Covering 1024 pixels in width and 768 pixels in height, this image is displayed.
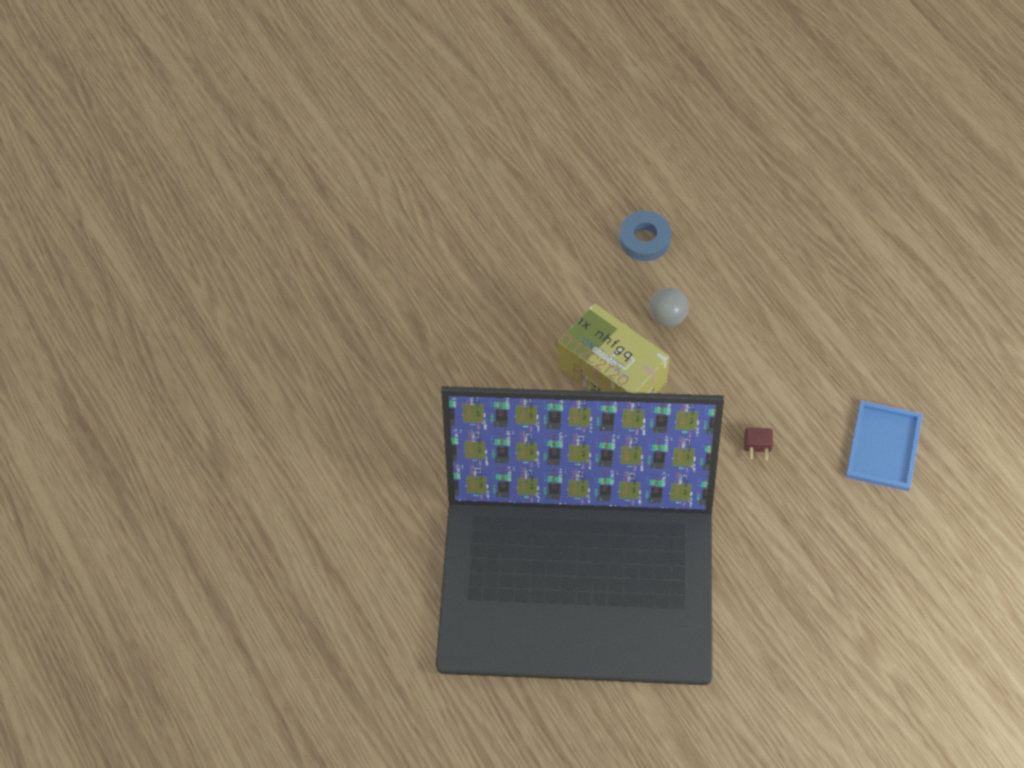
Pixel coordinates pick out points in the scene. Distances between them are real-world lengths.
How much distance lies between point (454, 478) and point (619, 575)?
235mm

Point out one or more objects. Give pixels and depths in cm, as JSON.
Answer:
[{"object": "tray", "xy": [884, 446], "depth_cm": 205.7}]

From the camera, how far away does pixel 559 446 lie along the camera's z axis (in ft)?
6.37

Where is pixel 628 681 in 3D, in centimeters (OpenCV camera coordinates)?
(13.9, 35.4, 191.9)

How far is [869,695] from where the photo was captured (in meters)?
1.91

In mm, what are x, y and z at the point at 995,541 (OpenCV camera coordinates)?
(597, 195, 1993)

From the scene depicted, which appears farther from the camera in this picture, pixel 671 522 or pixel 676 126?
pixel 676 126

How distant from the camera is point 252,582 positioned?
6.563 ft

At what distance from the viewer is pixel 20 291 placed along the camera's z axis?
2217 mm

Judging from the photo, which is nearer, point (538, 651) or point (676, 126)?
point (538, 651)

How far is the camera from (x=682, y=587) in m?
1.97

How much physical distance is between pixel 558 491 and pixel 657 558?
147 millimetres

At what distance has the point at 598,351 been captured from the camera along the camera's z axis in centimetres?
206.0

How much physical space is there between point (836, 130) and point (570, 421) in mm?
687

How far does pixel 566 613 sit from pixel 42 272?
88.0 centimetres

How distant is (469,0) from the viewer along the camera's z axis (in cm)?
244.1

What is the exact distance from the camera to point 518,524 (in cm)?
201.3
